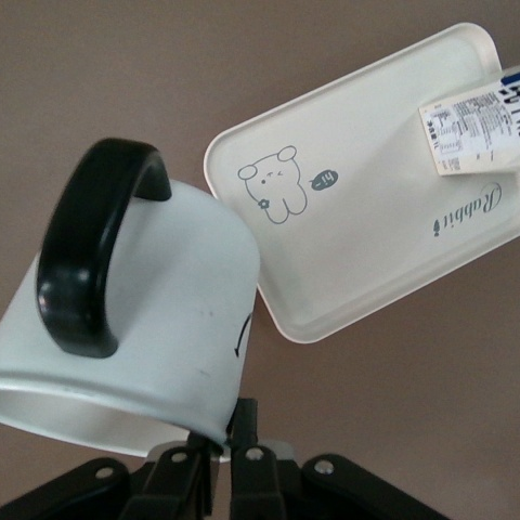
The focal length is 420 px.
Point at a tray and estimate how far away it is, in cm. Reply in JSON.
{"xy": [329, 176], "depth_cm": 40.2}
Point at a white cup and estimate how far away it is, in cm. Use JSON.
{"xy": [125, 371], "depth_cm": 11.3}
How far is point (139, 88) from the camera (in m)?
0.365
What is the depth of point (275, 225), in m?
0.402
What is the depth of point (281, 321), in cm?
41.4
